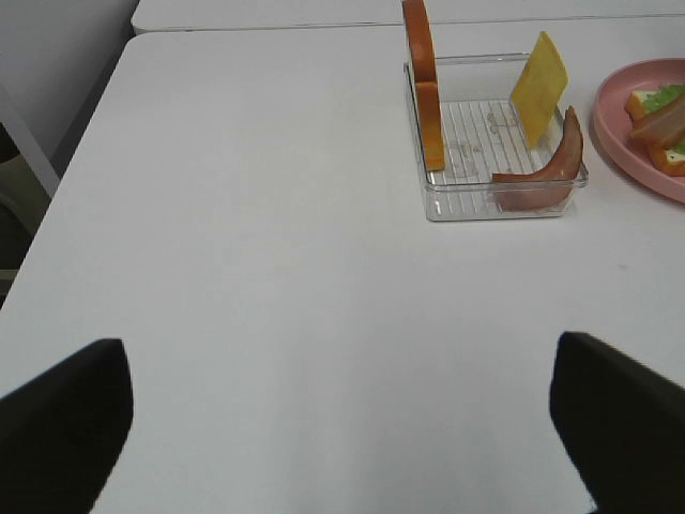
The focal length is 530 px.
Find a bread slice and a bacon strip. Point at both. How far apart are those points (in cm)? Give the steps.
Bread slice: pixel (669, 161), depth ~ 47.9 cm
Bacon strip: pixel (659, 129), depth ~ 49.6 cm
Offset in the image plane ~ 3.2 cm
Depth offset = 49.6 - 47.9 = 1.7 cm
Straight-line distance = sqrt(offset in the image plane**2 + depth offset**2) = sqrt(3.2**2 + 1.7**2) = 3.6 cm
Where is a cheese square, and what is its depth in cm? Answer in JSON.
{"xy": [543, 80], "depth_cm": 50.8}
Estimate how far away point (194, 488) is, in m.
0.334
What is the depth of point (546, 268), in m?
0.436
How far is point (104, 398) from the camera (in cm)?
10.8
